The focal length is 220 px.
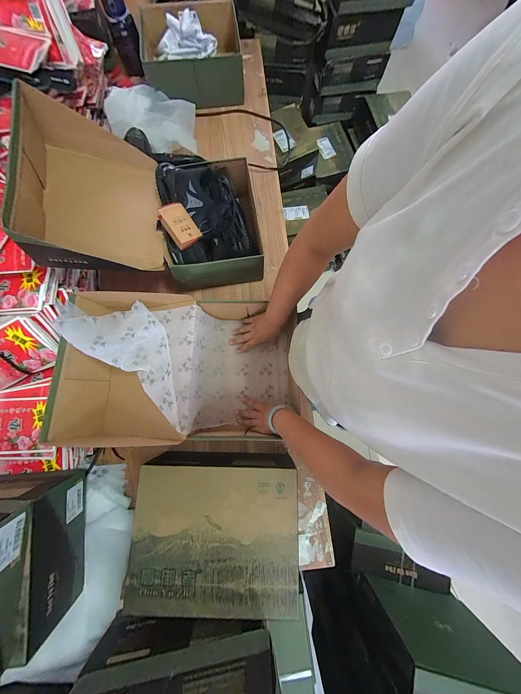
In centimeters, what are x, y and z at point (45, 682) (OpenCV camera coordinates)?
(-41.1, 64.1, 42.7)

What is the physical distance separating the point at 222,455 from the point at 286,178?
1317 mm

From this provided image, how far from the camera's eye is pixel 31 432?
1.627ft

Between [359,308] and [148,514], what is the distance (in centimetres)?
51.8

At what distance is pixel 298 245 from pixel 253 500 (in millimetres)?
495

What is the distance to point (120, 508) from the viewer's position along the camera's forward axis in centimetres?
53.6

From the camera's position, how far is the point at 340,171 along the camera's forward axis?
47.35 inches

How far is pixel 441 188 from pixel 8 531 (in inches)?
27.01

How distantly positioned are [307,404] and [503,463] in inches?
17.87

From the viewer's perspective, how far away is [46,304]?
0.512 m

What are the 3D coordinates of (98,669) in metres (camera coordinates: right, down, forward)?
(-0.276, 0.548, 0.380)

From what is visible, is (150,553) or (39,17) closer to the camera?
(150,553)

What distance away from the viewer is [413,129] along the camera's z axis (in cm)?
19.3

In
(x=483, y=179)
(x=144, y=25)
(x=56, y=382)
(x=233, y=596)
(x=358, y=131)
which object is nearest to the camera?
(x=483, y=179)

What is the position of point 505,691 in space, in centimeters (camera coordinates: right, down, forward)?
(53.5, 75.3, 48.9)

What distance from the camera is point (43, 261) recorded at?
478 millimetres

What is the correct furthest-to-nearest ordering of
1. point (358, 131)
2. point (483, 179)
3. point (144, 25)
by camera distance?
1. point (358, 131)
2. point (144, 25)
3. point (483, 179)

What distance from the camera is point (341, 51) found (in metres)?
1.010

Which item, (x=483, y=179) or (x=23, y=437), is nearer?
(x=483, y=179)

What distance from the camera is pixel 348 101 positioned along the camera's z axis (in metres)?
1.192

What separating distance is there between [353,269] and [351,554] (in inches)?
39.23

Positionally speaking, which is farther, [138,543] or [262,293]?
[262,293]

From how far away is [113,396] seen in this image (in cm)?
58.4
